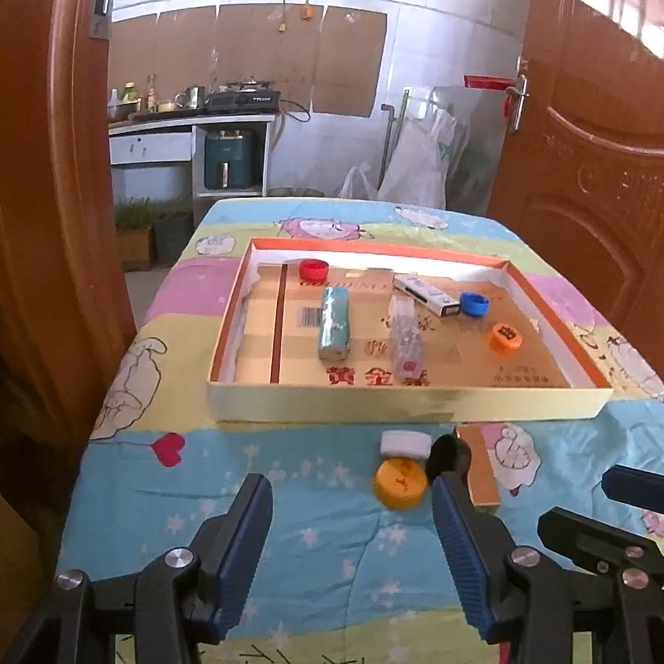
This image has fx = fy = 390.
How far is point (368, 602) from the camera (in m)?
0.17
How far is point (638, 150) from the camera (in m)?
0.52
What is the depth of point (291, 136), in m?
1.74
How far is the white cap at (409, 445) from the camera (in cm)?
22.6
